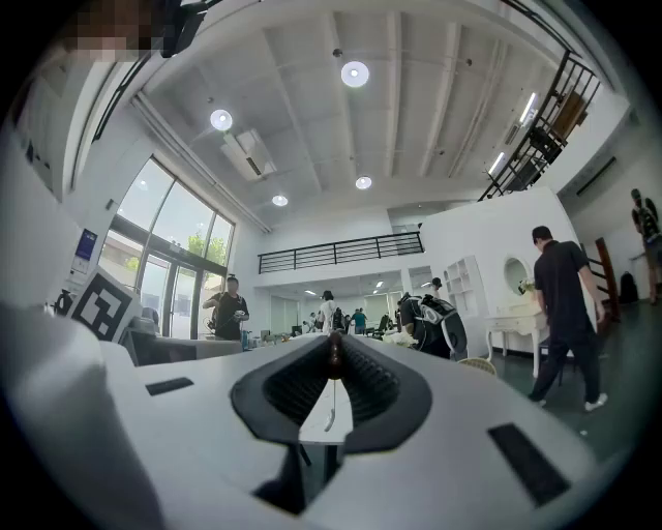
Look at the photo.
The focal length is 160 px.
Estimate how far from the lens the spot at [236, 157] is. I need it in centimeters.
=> Around 345.1 centimeters
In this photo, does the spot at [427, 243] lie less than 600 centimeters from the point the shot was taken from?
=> Yes
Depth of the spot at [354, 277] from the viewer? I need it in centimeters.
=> Around 507.9 centimeters
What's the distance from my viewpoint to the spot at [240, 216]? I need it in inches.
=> Around 203.2 inches
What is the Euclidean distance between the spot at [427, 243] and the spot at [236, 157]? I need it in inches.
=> Around 240.5 inches
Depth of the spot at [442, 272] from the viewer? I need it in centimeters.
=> Around 371.9 centimeters
